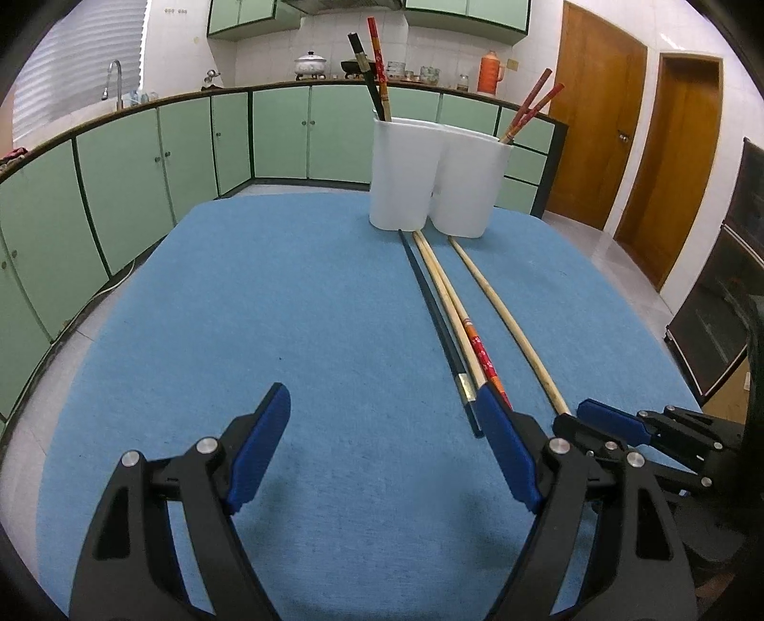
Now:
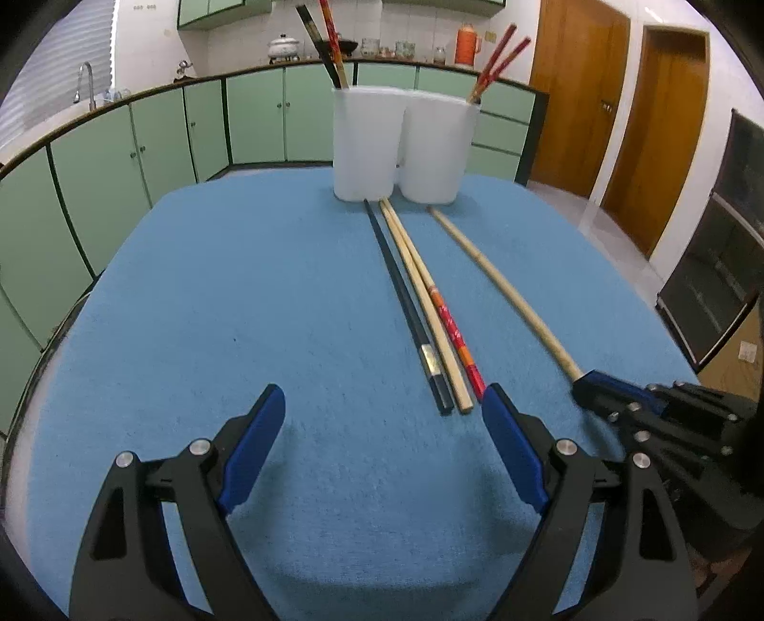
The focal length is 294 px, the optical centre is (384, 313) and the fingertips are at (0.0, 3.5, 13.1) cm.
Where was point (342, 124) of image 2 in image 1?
[383, 155]
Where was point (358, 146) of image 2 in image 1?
[397, 178]
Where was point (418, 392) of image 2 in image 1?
[455, 416]
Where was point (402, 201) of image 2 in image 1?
[433, 233]
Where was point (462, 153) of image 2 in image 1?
[493, 190]
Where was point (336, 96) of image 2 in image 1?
[379, 127]
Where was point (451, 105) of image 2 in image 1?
[487, 144]
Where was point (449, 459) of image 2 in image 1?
[485, 477]
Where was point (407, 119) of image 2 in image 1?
[444, 154]
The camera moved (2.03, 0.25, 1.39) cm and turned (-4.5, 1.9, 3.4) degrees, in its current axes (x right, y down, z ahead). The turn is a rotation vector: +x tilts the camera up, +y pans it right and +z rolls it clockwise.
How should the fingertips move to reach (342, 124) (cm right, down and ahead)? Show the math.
Same point in image 1: (383, 155)
Lens distortion: too large to triangulate
Depth ≈ 23.5 cm
Right of the camera ≈ -4.0 cm
Down from the camera ≈ -17.8 cm
From the fingertips = (right, down, depth) - fingertips = (-4.0, -17.8, 23.5) - (0.0, 3.5, 13.1) = (-4.0, -21.3, 10.4) cm
Is that point where the fingertips would close? no
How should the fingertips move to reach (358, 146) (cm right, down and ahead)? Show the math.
Same point in image 1: (397, 178)
Lens distortion: too large to triangulate
Depth ≈ 25.2 cm
Right of the camera ≈ -2.5 cm
Down from the camera ≈ -16.2 cm
From the fingertips = (right, down, depth) - fingertips = (-2.5, -16.2, 25.2) - (0.0, 3.5, 13.1) = (-2.5, -19.7, 12.1) cm
Is that point where the fingertips would close? no
